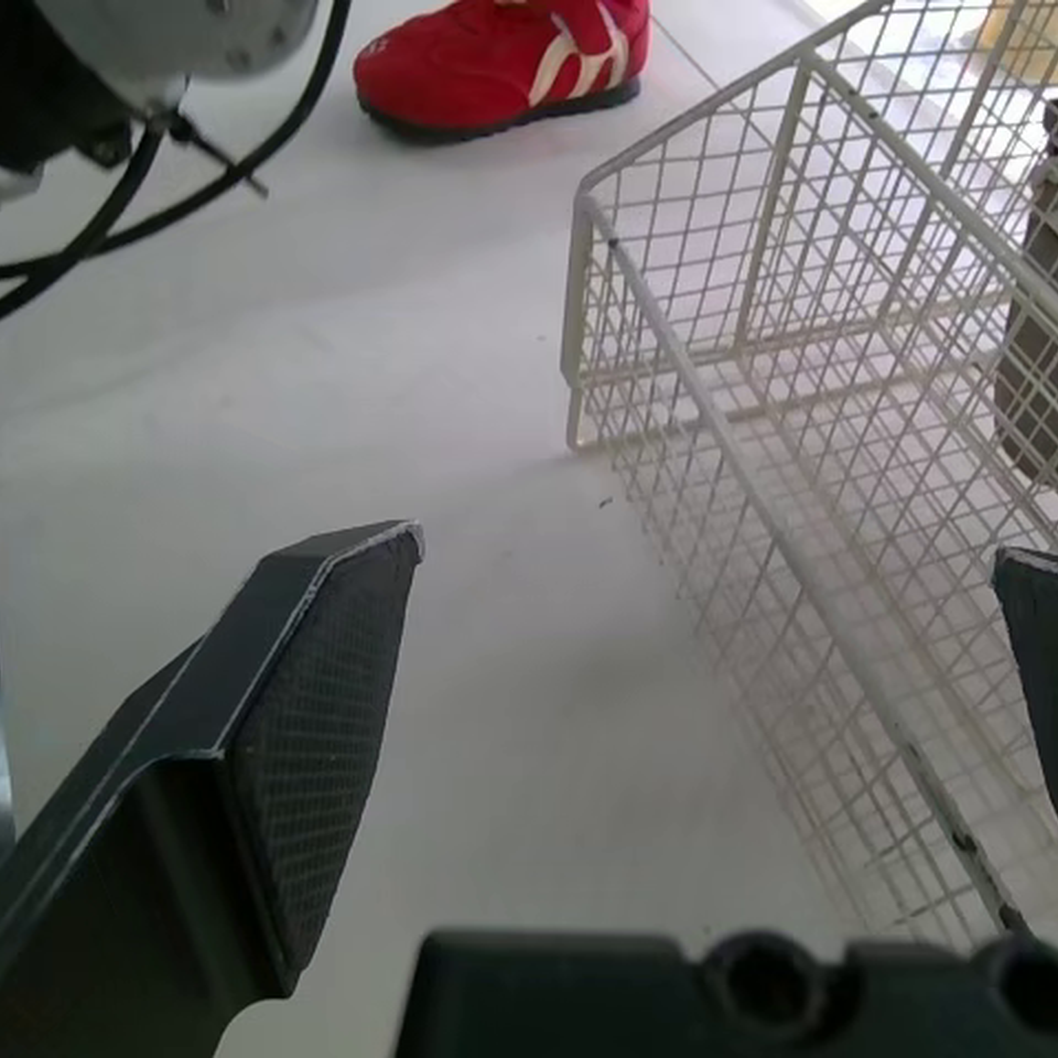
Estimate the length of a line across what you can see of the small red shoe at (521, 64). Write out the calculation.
Real span ~ 15.2 cm
Edge pixels: (355, 80), (645, 53)
Span in the image = sqrt((645 - 355)**2 + (80 - 53)**2) = 291 px
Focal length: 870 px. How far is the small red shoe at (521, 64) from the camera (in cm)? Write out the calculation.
Depth = focal length * real span / span in the image = 870 * 15.2 / 291 = 45.4 cm
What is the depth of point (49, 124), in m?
0.210
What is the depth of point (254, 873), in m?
0.063
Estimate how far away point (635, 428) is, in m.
0.326
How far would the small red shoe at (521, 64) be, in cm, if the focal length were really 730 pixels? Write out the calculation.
Depth = focal length * real span / span in the image = 730 * 15.2 / 291 = 38.1 cm
